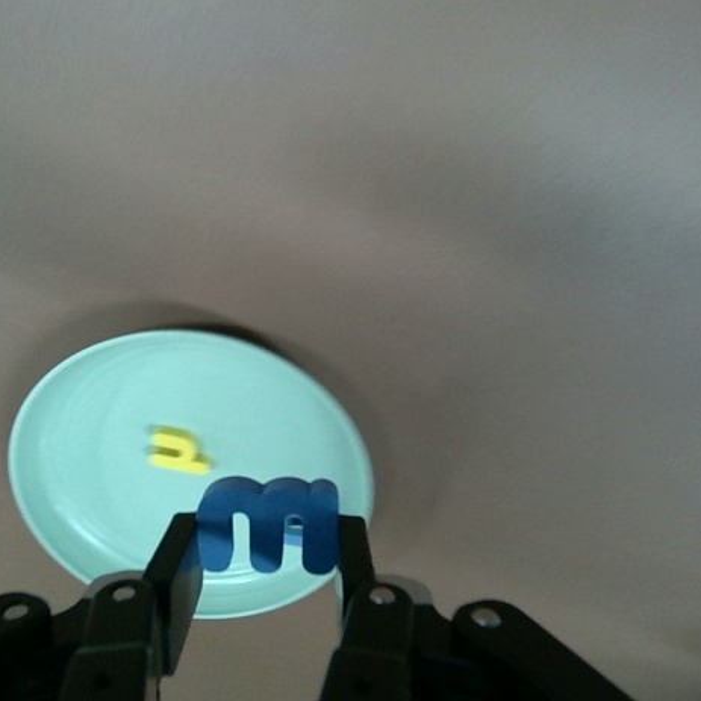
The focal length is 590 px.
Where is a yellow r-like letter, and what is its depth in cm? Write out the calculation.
Pixel: (177, 454)
Endpoints: (151, 444), (203, 455)
Apparent span = sqrt((203 - 151)**2 + (455 - 444)**2) = 53 px
Real span ~ 3.0 cm
Depth = focal length * real span / apparent span = 590 * 3.0 / 53 = 33.4 cm
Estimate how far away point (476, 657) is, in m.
0.102
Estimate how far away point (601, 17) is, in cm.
24.5
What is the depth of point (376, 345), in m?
0.313
